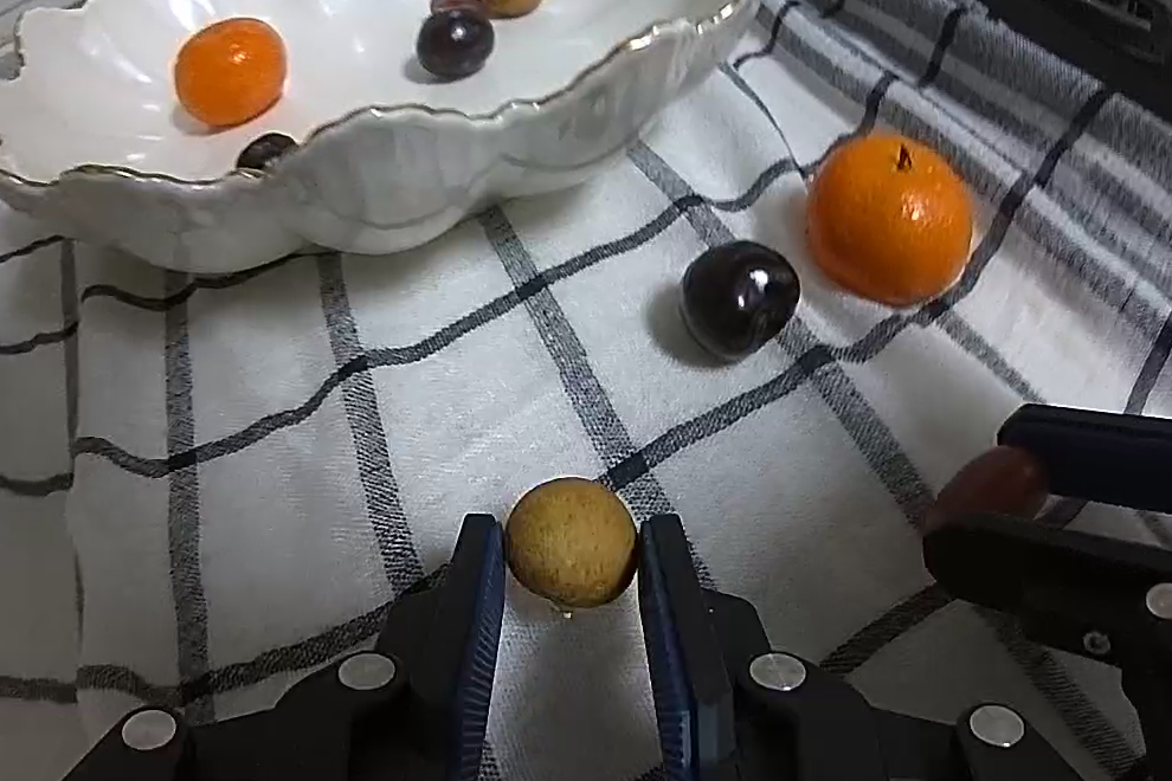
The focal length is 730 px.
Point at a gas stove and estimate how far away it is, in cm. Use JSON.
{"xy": [1112, 8], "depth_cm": 21.9}
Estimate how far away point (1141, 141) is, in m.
0.175
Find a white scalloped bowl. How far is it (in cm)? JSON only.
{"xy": [401, 186], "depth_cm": 14.5}
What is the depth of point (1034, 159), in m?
0.206
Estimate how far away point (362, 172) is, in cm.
13.6
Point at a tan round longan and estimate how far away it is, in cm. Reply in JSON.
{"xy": [570, 541], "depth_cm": 11.2}
